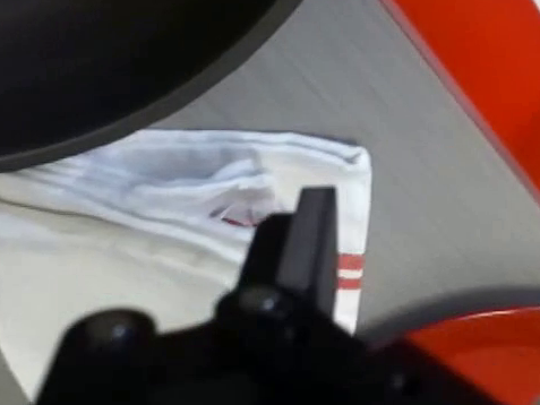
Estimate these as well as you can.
the spot at pixel (66, 368) camera distance: 11.0 centimetres
farthest of the spot at pixel (461, 0) and the spot at pixel (434, 241): the spot at pixel (461, 0)
the spot at pixel (523, 160) camera distance: 57.4 centimetres
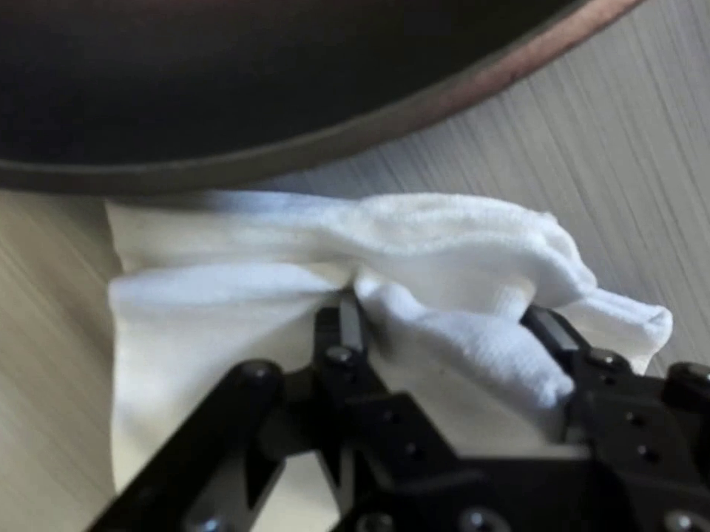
the white folded tea towel at (214, 332) camera distance: 16.0 centimetres
farthest of the spot at pixel (424, 332) and the spot at pixel (626, 422): the spot at pixel (424, 332)
the spot at pixel (102, 91) camera distance: 12.5 centimetres
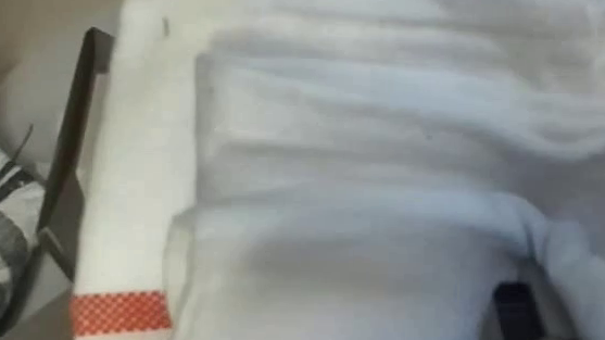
the spot at pixel (57, 322) camera distance: 22.2 centimetres
farthest of the spot at pixel (588, 179) and the spot at pixel (87, 59): the spot at pixel (87, 59)
the spot at pixel (280, 323) camera distance: 16.5 centimetres
